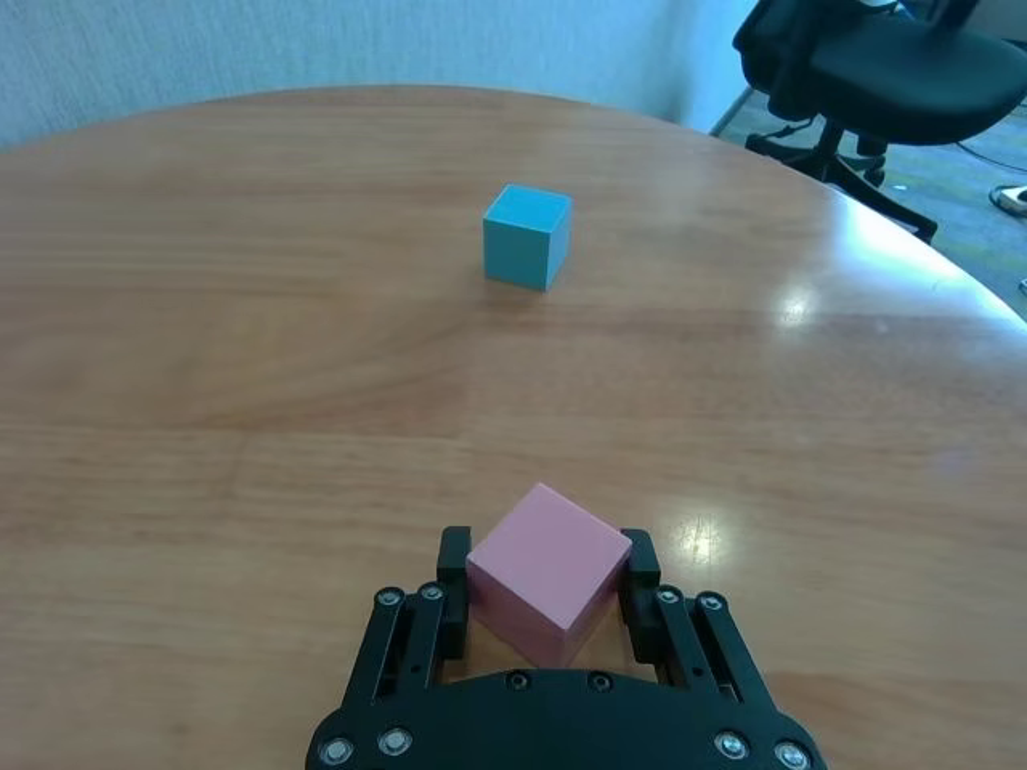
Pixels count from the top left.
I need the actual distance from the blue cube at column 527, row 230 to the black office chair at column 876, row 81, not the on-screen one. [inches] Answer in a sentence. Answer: Measured in 3D, the distance from the blue cube at column 527, row 230 to the black office chair at column 876, row 81 is 52.0 in.
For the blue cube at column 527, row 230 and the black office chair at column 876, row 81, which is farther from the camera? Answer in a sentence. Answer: Between the blue cube at column 527, row 230 and the black office chair at column 876, row 81, the object deeper in the scene is the black office chair.
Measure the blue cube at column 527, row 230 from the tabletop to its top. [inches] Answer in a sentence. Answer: In this pose, the height of the blue cube at column 527, row 230 is 1.2 in.
